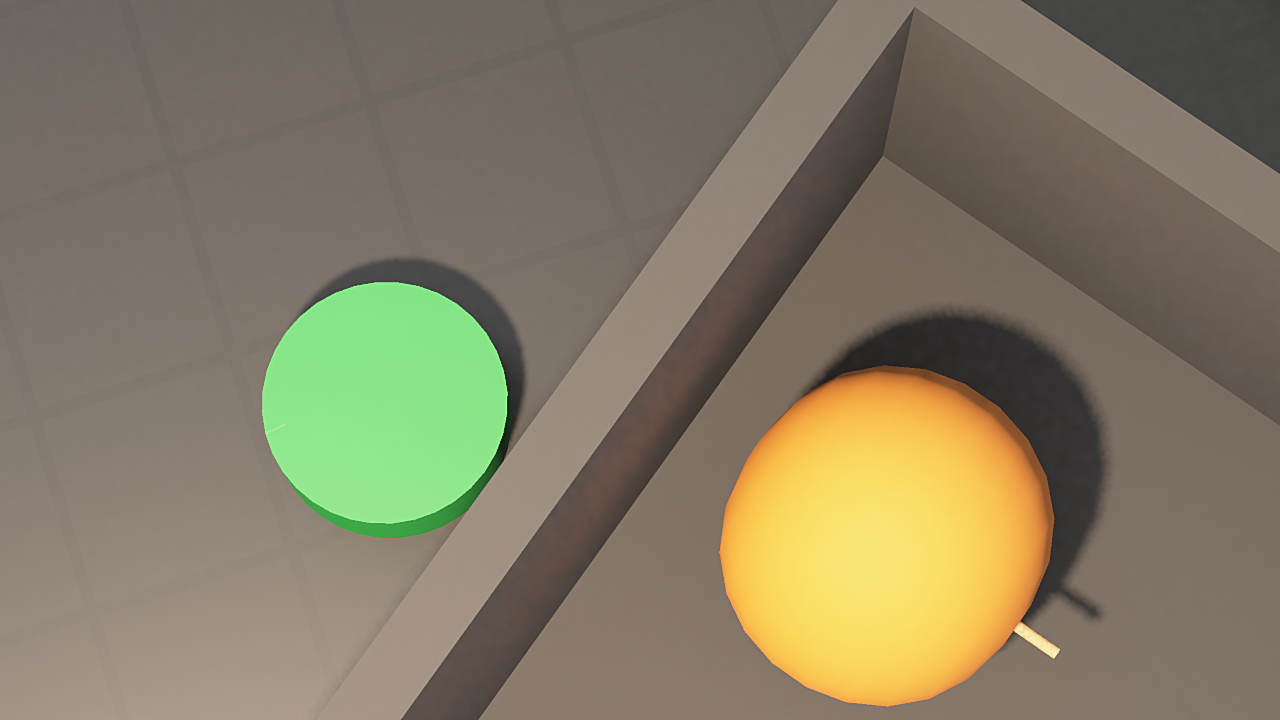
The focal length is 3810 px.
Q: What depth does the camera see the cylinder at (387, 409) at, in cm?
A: It's 82.5 centimeters away.
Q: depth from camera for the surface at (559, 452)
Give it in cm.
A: Looks like 72.2 centimeters.
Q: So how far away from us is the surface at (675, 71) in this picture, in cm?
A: Maybe 86.1 centimeters.
